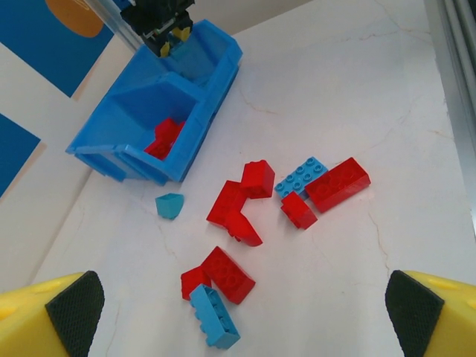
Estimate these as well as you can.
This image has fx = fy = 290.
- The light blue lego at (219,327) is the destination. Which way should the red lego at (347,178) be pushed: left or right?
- Left.
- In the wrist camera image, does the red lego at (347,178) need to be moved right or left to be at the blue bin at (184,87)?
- Left.
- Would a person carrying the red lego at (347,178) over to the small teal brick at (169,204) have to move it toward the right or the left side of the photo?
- Left.
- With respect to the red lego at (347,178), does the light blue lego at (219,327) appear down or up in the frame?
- Down.
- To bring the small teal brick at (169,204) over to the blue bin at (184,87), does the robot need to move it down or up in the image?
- Up.
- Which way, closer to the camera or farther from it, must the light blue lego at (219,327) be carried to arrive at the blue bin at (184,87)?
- Farther.
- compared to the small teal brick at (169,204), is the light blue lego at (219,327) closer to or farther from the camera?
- Closer.
